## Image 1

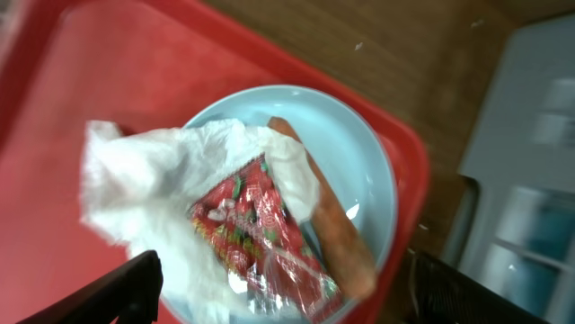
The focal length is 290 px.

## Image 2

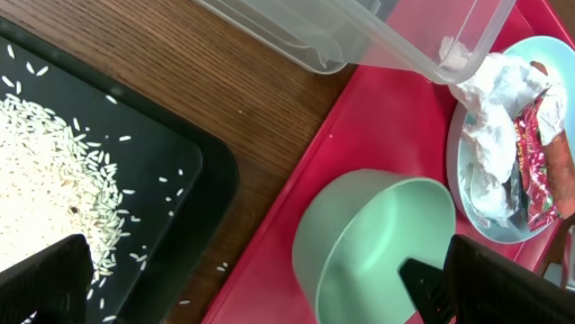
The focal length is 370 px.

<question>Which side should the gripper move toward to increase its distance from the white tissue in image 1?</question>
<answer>right</answer>
